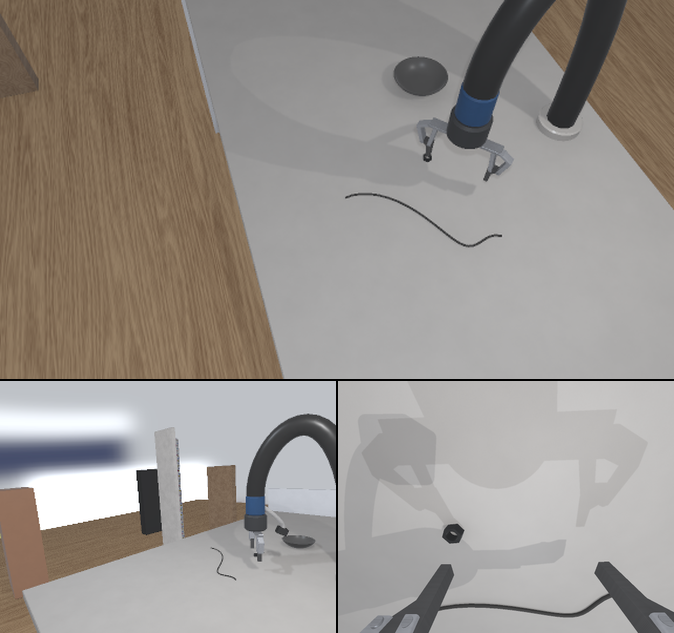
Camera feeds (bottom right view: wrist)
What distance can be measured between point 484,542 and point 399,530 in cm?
8.5

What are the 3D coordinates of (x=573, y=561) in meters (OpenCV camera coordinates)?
(0.075, 0.060, 0.132)

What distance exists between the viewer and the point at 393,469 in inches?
3.72

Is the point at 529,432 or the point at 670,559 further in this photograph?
the point at 670,559

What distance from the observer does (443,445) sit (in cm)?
8.7

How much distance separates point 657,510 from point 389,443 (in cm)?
22.4

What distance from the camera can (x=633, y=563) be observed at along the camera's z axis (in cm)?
13.2

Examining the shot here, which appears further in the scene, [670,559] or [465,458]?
[670,559]

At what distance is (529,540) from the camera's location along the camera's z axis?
12.2 centimetres

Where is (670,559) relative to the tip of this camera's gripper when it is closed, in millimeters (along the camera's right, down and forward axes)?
(163, 9, 37)

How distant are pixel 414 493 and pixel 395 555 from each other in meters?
0.08

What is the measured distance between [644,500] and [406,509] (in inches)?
8.19

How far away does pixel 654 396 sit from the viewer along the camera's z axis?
7.5 centimetres

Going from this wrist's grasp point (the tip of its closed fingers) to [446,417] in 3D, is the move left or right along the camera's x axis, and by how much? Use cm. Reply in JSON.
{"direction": "left", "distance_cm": 5.3}

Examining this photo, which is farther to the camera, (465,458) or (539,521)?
(539,521)

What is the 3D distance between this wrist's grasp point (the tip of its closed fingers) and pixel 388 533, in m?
0.14

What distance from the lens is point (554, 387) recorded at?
74 millimetres

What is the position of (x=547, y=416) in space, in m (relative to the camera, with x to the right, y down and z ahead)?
(0.027, -0.060, 0.080)

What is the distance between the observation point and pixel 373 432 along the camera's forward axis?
85 mm

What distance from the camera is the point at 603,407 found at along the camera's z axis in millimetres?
77

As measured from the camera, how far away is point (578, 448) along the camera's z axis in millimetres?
87

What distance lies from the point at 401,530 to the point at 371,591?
4.82 inches

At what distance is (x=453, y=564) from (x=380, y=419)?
0.14m

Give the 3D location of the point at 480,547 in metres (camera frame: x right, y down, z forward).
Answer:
(-0.027, 0.043, 0.126)
